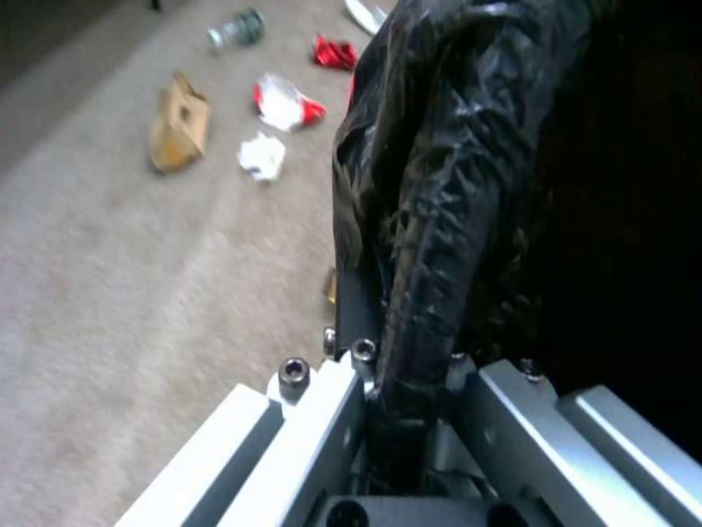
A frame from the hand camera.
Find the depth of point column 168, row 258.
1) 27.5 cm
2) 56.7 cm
2
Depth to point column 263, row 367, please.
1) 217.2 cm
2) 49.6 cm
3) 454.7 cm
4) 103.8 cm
2
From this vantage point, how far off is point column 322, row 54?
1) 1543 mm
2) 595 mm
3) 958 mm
3
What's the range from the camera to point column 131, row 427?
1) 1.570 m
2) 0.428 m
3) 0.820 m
2
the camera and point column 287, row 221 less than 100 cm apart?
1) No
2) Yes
2
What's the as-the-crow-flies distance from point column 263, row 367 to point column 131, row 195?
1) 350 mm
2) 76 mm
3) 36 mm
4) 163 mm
1
